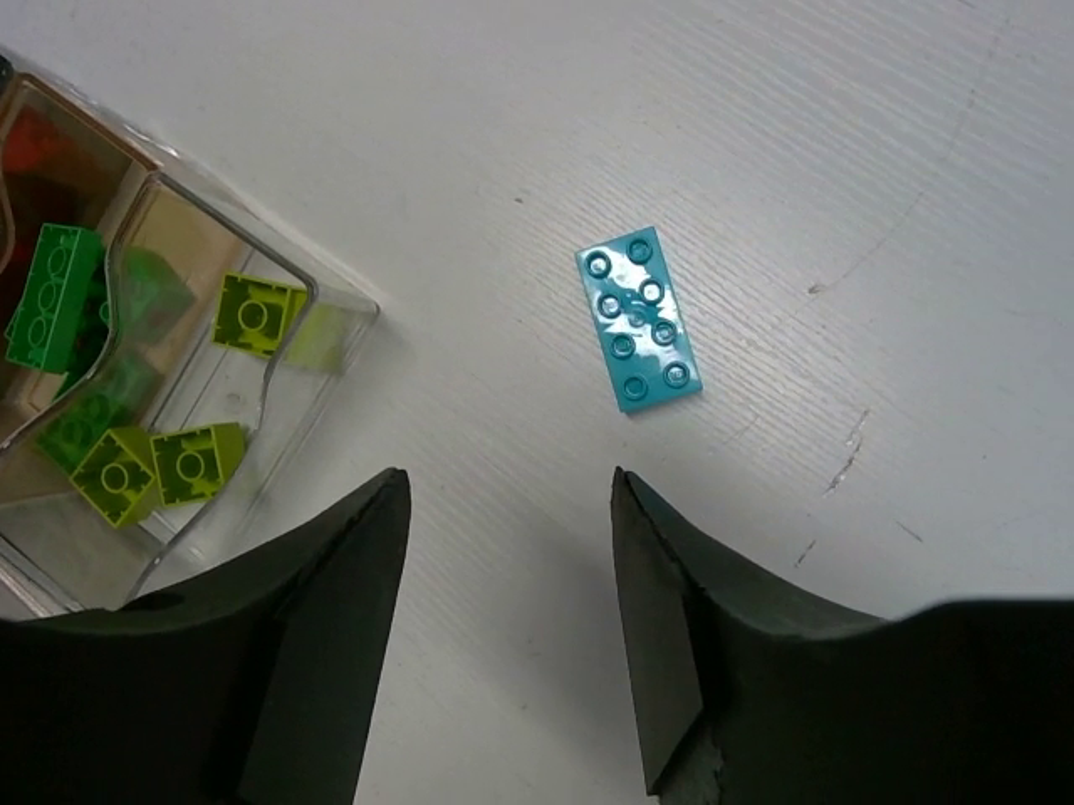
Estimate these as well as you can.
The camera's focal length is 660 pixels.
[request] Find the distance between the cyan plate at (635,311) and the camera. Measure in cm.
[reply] ~24.3 centimeters
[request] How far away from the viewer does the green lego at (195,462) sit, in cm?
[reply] ~28.8 centimeters
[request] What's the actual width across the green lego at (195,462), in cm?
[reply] ~3.7 centimeters
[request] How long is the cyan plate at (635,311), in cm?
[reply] ~6.3 centimeters
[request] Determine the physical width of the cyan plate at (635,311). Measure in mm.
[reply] ~31 millimeters
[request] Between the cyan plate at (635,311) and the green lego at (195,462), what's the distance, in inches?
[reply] ~7.9 inches
